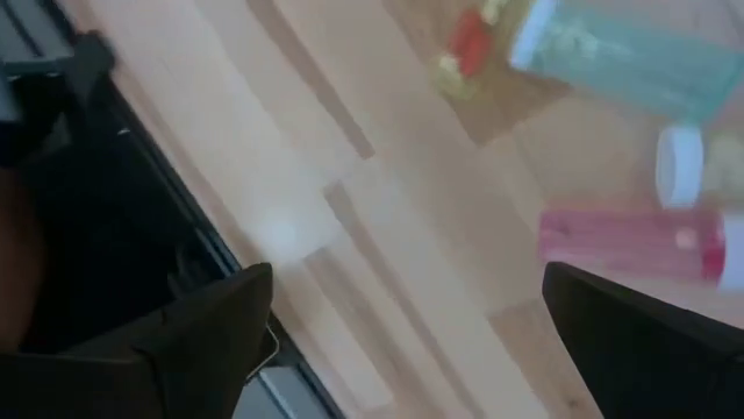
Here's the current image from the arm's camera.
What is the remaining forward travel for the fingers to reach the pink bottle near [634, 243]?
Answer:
4.1 centimetres
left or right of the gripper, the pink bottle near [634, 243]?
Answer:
right
